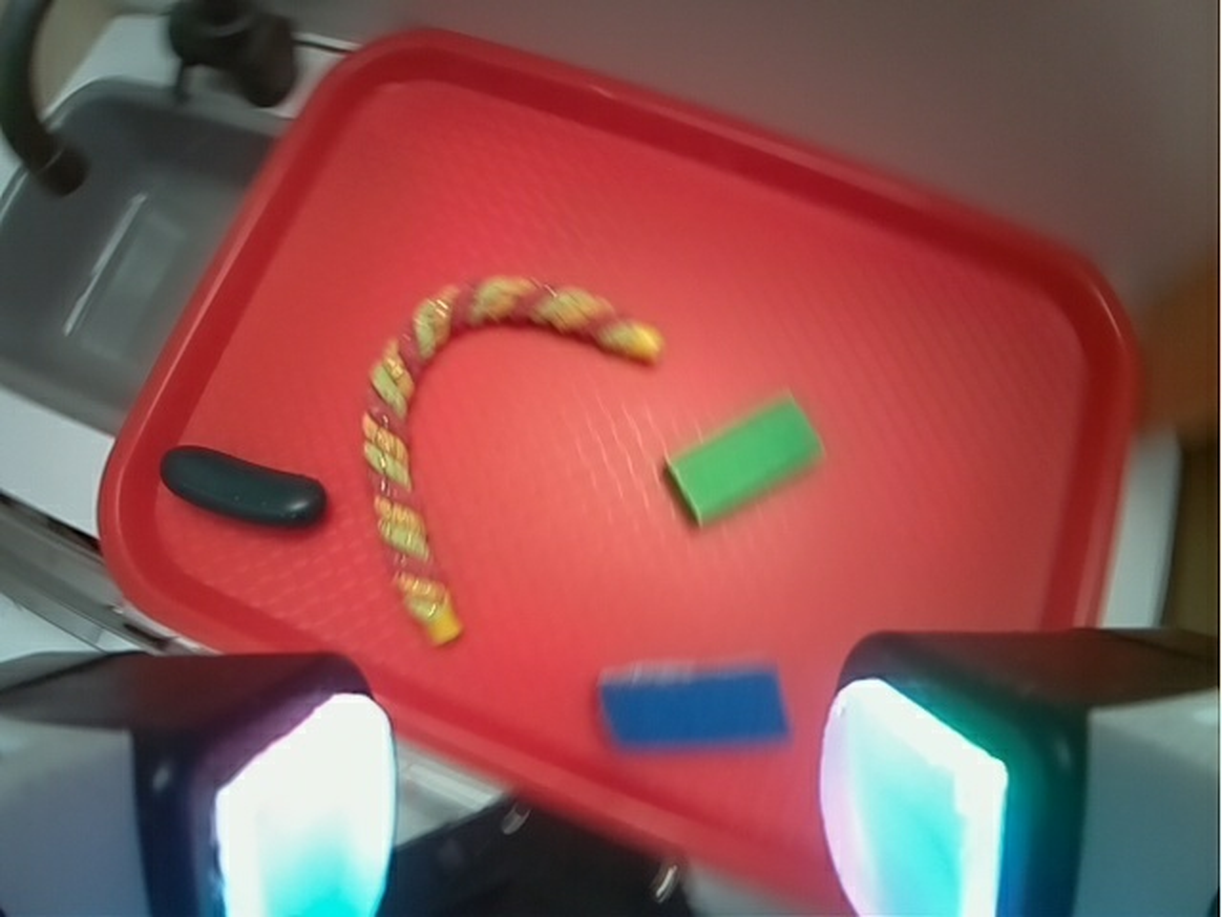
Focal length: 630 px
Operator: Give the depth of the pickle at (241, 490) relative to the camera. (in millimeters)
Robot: 254 mm.
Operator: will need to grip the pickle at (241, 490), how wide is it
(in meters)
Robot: 0.024 m.
